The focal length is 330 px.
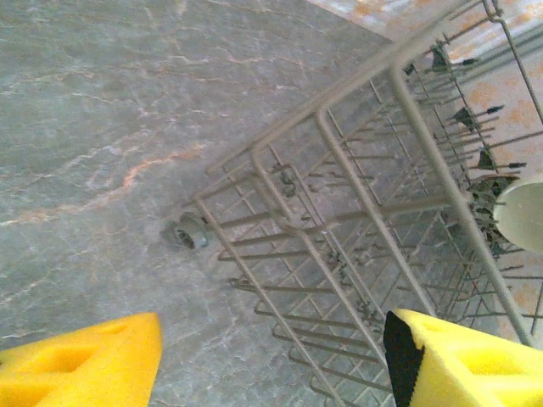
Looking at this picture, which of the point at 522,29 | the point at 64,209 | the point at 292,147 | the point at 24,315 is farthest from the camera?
the point at 522,29

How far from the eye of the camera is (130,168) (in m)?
0.296

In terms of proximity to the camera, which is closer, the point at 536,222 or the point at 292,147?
the point at 292,147

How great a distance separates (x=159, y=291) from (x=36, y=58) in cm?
21.8

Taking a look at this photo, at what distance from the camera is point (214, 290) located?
1.050 feet

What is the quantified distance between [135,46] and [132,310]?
9.67 inches

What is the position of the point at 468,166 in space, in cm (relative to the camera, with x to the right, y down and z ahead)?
(40.5, -7.6, 66.6)

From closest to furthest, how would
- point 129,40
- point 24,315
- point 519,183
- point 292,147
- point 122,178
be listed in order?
point 24,315 < point 122,178 < point 129,40 < point 292,147 < point 519,183

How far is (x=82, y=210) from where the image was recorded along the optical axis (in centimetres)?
26.9

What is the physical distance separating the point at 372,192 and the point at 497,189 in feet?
0.624

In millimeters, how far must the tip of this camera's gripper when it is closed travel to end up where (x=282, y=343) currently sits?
282

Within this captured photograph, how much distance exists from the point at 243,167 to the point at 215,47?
13.9 centimetres

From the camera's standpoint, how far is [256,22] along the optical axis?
0.416 meters

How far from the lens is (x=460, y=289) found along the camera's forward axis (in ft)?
1.848

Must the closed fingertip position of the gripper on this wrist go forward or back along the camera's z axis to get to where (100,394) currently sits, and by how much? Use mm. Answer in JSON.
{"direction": "back", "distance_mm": 29}

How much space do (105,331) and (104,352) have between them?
1.1cm

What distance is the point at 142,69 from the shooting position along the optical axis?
0.320m

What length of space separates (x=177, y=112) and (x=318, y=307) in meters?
0.264

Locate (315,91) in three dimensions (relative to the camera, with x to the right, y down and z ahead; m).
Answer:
(0.065, -0.153, 0.454)

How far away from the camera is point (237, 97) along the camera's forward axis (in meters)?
0.377

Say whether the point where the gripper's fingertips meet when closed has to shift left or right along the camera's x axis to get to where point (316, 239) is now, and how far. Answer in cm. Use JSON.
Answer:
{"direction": "right", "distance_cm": 5.8}

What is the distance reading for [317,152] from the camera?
434mm

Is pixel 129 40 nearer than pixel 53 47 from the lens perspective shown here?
No

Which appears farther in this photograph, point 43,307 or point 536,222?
point 536,222

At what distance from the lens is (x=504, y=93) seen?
674 millimetres

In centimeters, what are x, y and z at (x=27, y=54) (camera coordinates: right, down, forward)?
(-19.4, -12.1, 26.7)

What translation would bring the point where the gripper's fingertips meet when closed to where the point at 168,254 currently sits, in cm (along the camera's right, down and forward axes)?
(-9.1, 1.1, 20.8)
